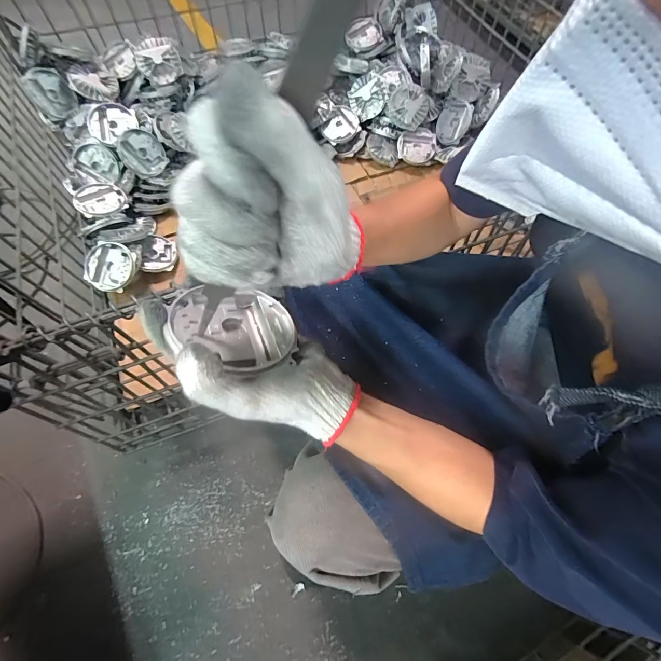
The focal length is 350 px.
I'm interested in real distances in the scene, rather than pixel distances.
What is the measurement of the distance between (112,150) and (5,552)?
92.6 centimetres

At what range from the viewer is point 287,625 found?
0.672 metres

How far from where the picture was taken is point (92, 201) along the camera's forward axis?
84.9cm

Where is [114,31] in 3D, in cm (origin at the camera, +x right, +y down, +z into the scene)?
(-58.6, -81.3, 95.1)

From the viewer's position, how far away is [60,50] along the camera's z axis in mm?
909

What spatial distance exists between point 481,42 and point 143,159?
0.932 metres

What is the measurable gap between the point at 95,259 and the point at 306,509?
2.515 ft

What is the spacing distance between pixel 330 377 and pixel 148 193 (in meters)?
0.860

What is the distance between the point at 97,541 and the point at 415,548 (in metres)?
0.750

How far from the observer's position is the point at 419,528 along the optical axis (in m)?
0.326

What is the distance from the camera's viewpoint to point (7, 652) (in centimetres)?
65.4

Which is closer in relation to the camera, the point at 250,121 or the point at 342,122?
the point at 250,121

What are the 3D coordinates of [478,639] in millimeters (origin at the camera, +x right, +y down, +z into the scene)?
(271, 568, 642)

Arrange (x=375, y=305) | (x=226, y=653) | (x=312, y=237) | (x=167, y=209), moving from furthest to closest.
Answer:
1. (x=167, y=209)
2. (x=226, y=653)
3. (x=375, y=305)
4. (x=312, y=237)

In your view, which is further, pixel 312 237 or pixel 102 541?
pixel 102 541

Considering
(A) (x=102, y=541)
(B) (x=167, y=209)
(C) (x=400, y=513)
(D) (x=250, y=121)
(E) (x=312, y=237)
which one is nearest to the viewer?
(D) (x=250, y=121)

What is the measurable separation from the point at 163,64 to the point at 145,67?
0.051 meters

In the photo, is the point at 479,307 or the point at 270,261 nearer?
the point at 270,261

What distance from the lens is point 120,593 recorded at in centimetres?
70.0

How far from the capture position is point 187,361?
0.817ft

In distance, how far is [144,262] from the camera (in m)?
0.840

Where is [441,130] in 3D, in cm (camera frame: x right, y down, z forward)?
(30.8, -55.6, 97.3)

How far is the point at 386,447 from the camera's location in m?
0.311
